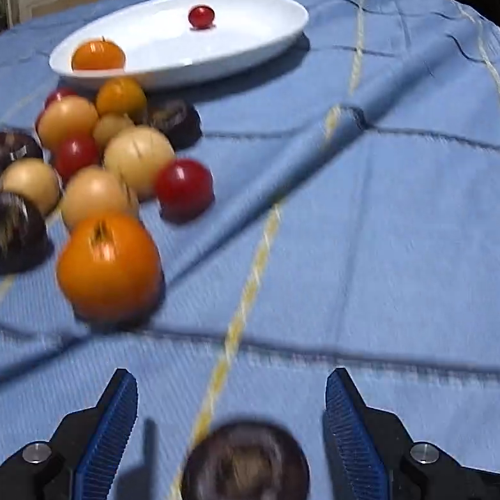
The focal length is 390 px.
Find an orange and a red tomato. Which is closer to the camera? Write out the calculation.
Orange: at (108, 266), depth ~ 14.9 cm
Red tomato: at (182, 182), depth ~ 19.0 cm
Compare the depths: 14.9 < 19.0
Answer: orange
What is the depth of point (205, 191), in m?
0.20
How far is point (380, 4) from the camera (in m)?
0.42
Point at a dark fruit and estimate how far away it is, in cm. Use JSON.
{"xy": [246, 474], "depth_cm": 10.9}
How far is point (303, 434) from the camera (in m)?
0.13
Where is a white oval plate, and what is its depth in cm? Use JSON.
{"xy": [168, 53], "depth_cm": 34.3}
